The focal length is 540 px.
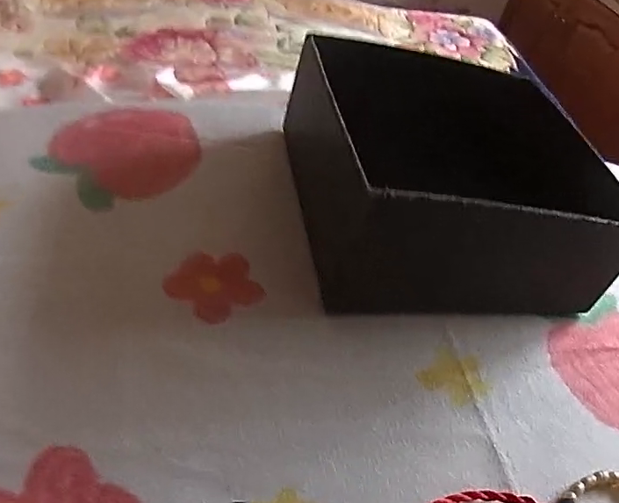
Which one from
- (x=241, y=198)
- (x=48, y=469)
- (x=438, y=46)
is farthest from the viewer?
(x=438, y=46)

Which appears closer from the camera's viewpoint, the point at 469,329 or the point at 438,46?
the point at 469,329

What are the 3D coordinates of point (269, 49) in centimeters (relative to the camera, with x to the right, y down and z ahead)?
(-8.9, -40.2, 101.9)

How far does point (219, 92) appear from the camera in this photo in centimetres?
79.1

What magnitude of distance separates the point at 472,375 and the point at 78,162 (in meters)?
0.19

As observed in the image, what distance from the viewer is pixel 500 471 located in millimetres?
156

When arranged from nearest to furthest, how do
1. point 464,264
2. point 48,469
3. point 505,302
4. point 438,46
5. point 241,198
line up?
1. point 48,469
2. point 464,264
3. point 505,302
4. point 241,198
5. point 438,46

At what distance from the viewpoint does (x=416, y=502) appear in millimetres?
144

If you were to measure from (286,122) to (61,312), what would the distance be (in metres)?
0.14

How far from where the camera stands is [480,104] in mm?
271

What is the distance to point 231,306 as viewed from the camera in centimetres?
18.6

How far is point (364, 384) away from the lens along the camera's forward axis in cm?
17.3

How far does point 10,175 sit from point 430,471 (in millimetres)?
214

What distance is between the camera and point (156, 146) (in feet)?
0.81

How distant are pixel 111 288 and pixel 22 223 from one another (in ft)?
0.18

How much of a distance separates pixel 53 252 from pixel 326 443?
12.4 cm

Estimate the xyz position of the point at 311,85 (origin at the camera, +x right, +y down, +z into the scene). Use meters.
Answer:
(-0.001, -0.070, 0.221)

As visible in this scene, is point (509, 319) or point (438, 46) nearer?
point (509, 319)

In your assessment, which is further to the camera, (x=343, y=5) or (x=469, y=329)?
(x=343, y=5)

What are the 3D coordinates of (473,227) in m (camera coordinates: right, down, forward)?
(0.052, -0.009, 0.169)

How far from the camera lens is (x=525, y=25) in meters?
1.91

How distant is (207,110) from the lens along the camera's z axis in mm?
280

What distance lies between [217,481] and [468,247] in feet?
0.36
